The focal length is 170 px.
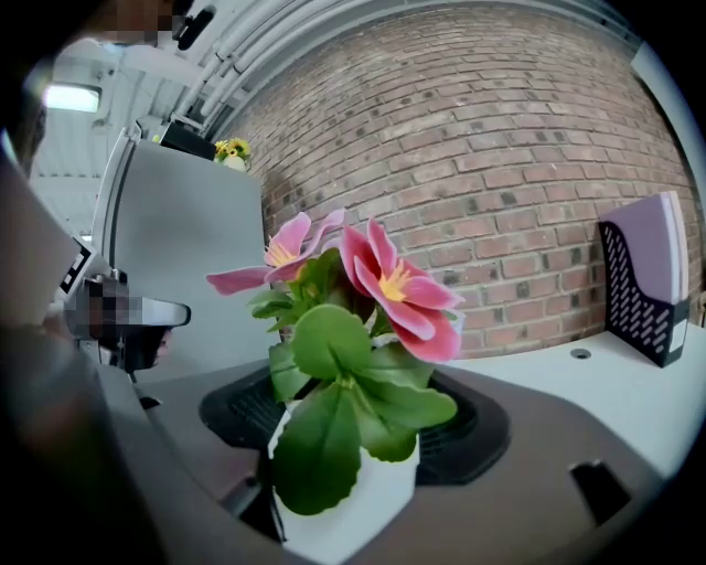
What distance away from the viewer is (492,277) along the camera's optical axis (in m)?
0.35

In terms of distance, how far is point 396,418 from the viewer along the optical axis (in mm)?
62

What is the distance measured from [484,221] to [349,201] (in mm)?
396

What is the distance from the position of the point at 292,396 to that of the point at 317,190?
2.055 ft

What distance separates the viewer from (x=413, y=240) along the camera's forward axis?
0.43 metres

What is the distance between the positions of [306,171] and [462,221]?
0.58 meters

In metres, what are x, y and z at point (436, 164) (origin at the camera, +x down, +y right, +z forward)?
(-0.316, 0.227, 0.382)

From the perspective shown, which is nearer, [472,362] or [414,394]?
[414,394]

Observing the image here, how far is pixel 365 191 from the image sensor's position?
18.83 inches

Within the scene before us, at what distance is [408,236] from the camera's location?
437 mm

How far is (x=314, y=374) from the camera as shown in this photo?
7.5cm

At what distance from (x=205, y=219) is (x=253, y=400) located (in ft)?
1.90

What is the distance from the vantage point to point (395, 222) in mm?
449

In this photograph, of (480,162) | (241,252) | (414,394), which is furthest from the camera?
(241,252)

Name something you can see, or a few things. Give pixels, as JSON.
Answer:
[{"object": "small white pot", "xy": [355, 511]}]

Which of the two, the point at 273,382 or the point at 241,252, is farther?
the point at 241,252

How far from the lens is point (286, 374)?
3.03 inches

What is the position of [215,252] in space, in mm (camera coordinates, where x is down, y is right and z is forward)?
(-82, -426, 422)
